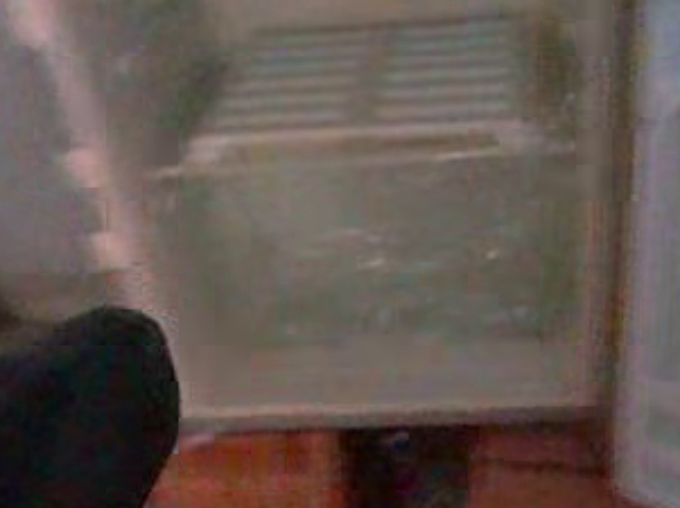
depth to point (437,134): 78.9 cm.
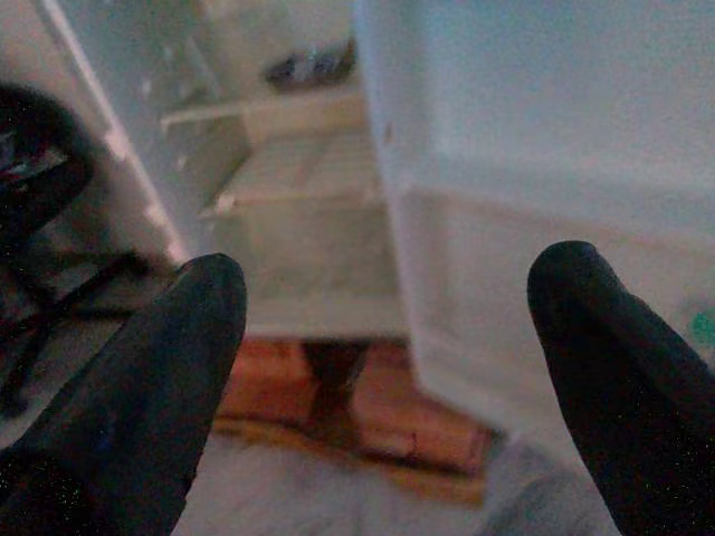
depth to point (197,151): 79.5 cm.
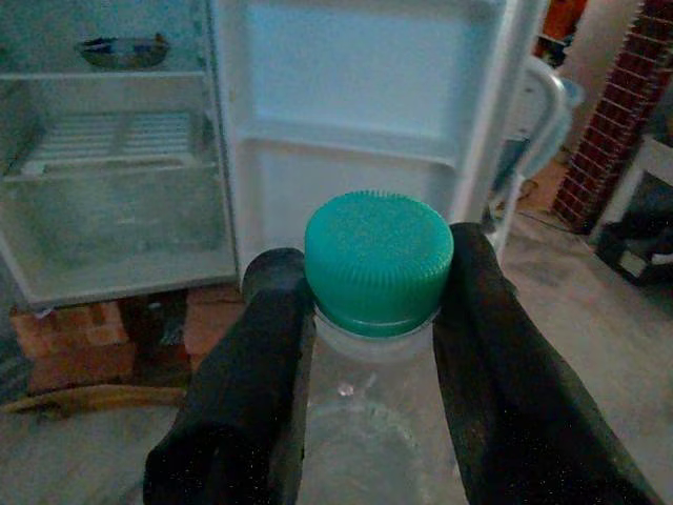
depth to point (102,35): 87.1 cm.
